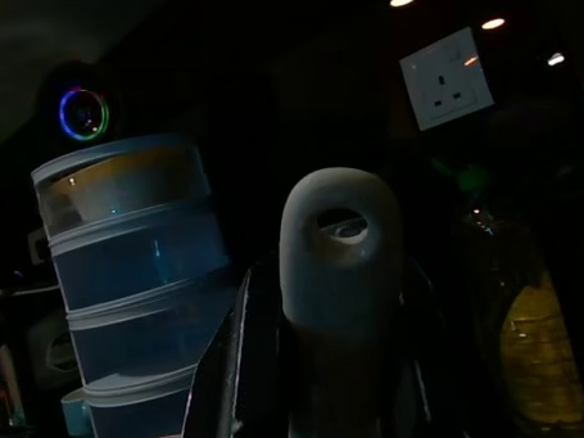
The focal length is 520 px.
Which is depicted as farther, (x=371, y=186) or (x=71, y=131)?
(x=71, y=131)

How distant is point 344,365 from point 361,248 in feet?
0.062

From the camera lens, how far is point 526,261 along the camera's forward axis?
434 mm

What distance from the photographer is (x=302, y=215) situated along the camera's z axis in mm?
72

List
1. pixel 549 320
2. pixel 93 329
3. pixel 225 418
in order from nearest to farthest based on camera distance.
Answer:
pixel 225 418 → pixel 549 320 → pixel 93 329

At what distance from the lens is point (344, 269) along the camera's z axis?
0.074 meters

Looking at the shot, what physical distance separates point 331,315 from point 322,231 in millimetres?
12

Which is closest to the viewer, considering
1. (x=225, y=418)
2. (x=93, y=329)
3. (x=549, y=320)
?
(x=225, y=418)

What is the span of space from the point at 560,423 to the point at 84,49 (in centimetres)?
78.5

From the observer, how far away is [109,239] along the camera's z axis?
0.625m

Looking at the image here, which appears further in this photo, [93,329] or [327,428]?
[93,329]

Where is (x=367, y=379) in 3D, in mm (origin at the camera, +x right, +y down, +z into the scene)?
(12, 24, 81)

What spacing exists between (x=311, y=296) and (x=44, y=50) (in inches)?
32.52

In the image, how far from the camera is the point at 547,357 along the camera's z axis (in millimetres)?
434

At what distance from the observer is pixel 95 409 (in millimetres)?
589

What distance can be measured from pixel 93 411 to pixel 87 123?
38.9 cm

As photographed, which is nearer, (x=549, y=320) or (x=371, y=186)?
(x=371, y=186)

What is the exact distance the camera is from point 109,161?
636mm

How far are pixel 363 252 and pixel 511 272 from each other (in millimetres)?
409

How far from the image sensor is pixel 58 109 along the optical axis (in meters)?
0.746

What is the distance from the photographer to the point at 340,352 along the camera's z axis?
3.10 inches

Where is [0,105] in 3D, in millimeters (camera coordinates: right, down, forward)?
(-516, -200, 903)

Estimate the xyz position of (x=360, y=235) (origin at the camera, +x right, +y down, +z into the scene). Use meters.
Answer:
(0.010, 0.002, 0.076)
